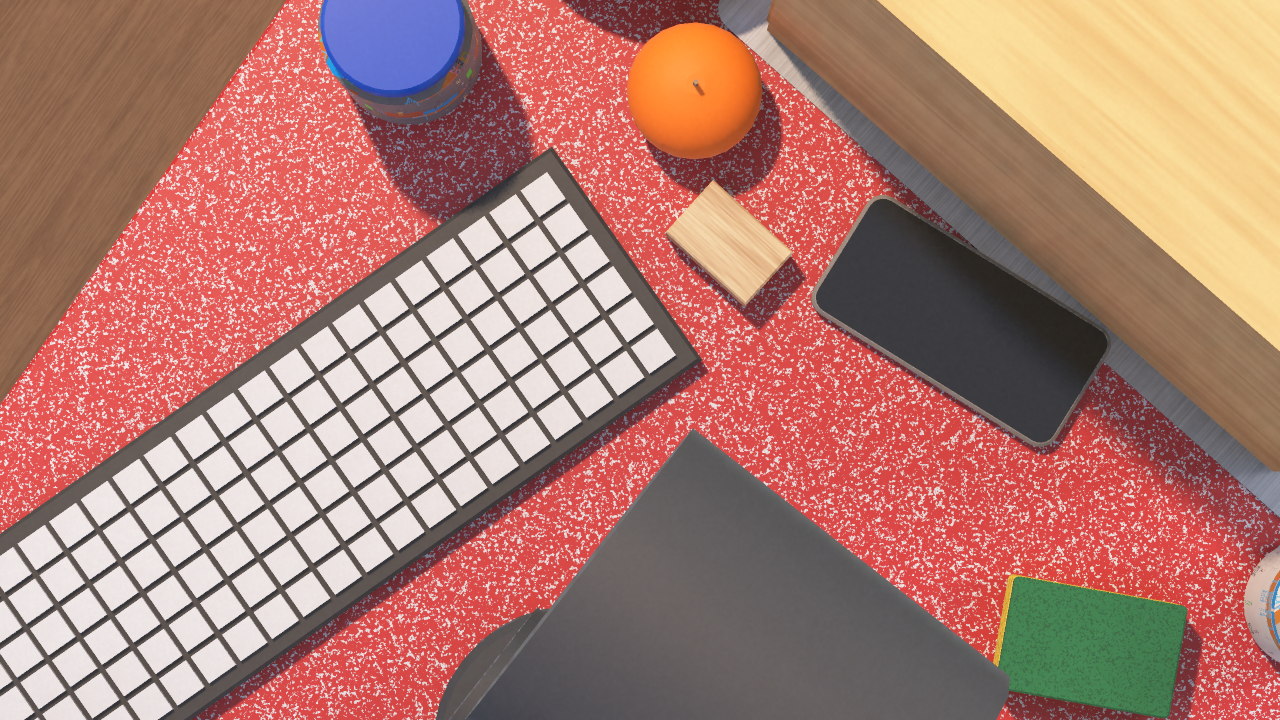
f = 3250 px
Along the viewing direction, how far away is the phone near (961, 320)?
The camera depth at the phone near (961, 320) is 5.3 feet.
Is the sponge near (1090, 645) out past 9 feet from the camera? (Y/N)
N.
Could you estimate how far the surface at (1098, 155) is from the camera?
Looking through the camera, the surface at (1098, 155) is about 4.3 feet away.
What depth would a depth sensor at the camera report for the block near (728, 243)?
The camera sees the block near (728, 243) at a depth of 5.3 feet.
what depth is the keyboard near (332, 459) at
The keyboard near (332, 459) has a depth from the camera of 5.3 feet.
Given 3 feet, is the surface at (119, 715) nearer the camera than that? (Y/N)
N.
